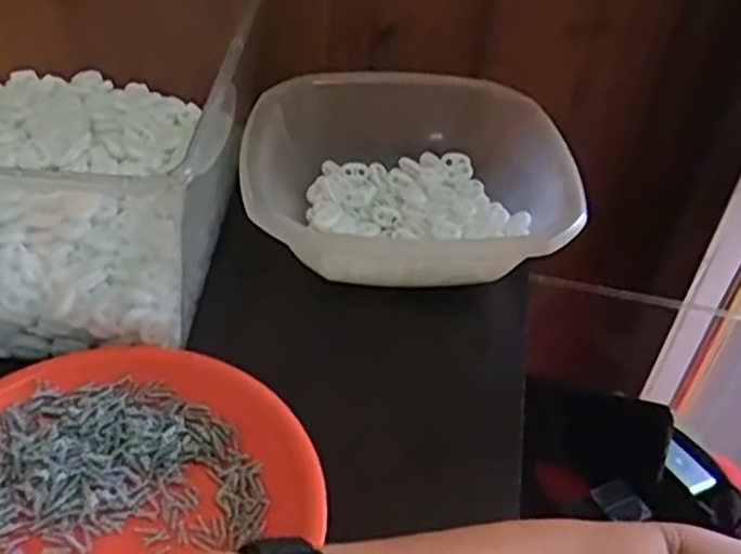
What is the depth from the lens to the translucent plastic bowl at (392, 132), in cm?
51.6
